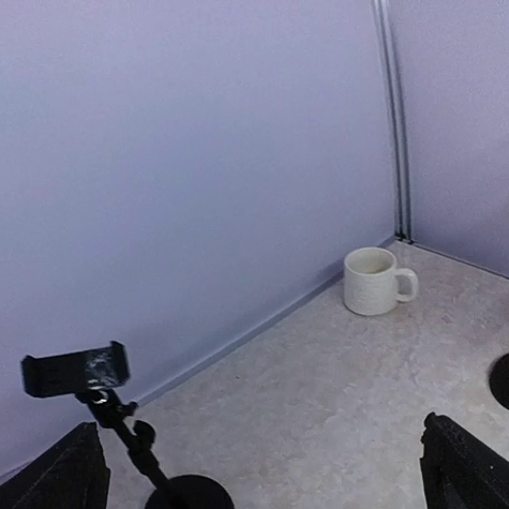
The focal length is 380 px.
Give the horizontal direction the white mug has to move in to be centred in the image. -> Left.
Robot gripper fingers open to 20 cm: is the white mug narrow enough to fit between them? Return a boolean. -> True
